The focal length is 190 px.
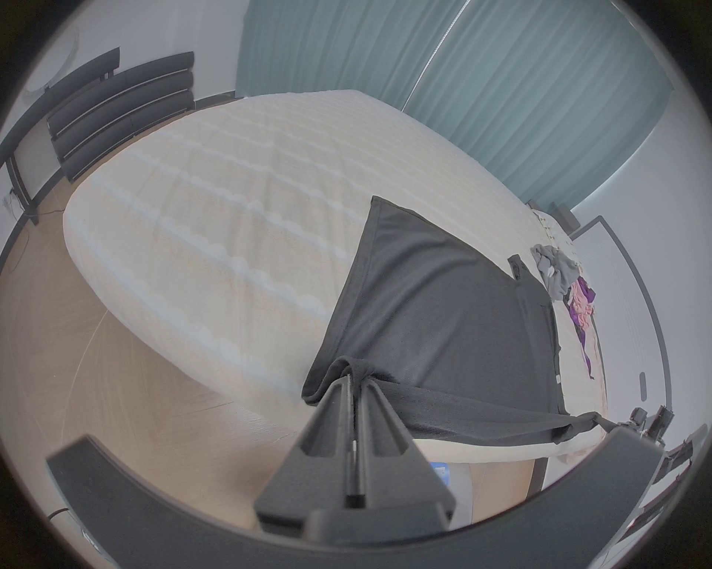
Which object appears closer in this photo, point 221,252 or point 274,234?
point 221,252

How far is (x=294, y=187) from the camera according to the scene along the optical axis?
0.257 m

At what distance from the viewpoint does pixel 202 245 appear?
171 millimetres

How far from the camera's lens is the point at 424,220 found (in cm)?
32.2

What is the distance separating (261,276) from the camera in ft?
0.603

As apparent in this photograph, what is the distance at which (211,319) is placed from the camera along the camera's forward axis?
0.149 m

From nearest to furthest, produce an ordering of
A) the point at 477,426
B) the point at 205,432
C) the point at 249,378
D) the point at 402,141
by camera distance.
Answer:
the point at 249,378 → the point at 477,426 → the point at 205,432 → the point at 402,141

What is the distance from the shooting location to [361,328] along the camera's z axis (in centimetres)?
19.1

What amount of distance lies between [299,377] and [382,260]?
165mm

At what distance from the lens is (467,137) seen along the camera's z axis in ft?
3.578

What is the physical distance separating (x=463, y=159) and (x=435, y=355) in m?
1.098

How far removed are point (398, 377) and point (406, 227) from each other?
0.717 ft

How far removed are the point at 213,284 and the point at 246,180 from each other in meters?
0.165

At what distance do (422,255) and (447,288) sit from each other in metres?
0.061

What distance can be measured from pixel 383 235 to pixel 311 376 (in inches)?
7.87

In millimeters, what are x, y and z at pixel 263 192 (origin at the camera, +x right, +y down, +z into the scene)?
(-123, -126, 231)

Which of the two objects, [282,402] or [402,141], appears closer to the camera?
[282,402]

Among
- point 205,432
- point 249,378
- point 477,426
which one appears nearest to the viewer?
point 249,378

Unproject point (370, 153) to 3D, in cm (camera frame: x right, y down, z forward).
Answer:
(3.8, -30.9, 40.0)

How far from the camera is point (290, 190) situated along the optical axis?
250 mm

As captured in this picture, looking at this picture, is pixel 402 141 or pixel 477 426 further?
pixel 402 141

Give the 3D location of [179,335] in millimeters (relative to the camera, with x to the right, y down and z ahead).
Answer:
(-158, 45, 134)

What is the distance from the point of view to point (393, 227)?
0.916ft
